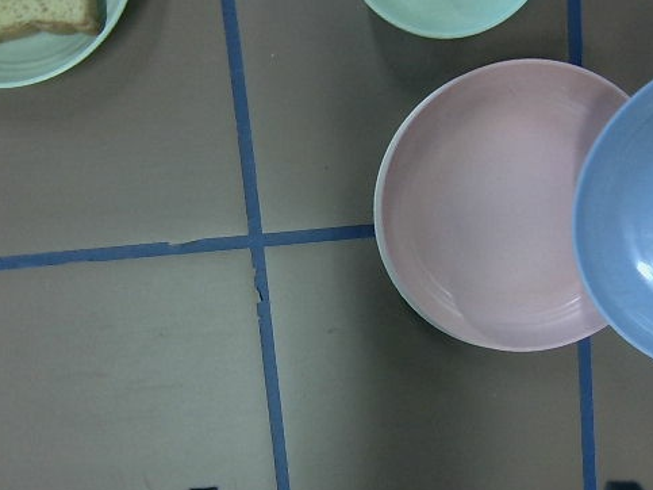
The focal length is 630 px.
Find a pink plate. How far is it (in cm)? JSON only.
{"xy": [473, 196], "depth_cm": 46.3}
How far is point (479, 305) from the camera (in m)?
0.469
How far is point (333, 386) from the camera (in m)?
0.488
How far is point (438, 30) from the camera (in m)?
0.417
